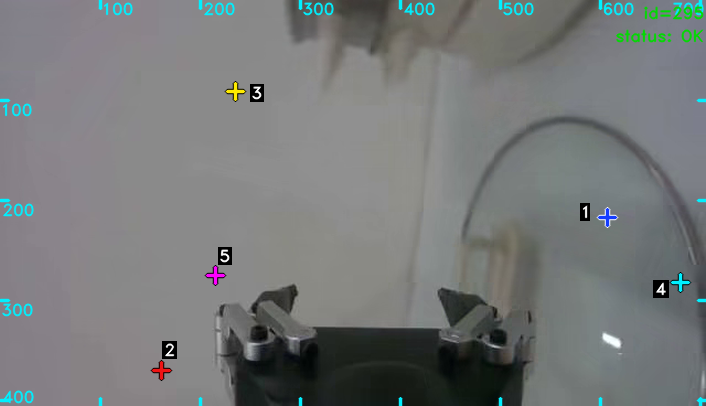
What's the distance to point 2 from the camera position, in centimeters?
Approximately 65.1cm.
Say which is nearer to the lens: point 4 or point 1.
Point 4.
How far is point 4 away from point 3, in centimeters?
Approximately 57.7cm.
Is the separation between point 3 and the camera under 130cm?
Yes.
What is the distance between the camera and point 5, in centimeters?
Approximately 62.7cm.
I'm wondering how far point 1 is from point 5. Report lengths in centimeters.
Approximately 57.8cm.
